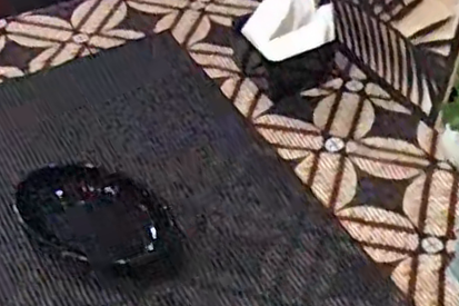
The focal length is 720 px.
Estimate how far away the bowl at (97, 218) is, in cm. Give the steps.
Edge pixels: (13, 197), (181, 243)
True size ≈ 22.6 cm
Size in pixels = √((181 − 13)² + (243 − 197)²) = 174 px
Depth = focal length × true size ÷ size in pixels = 720 × 22.6 ÷ 174 = 93.5 cm
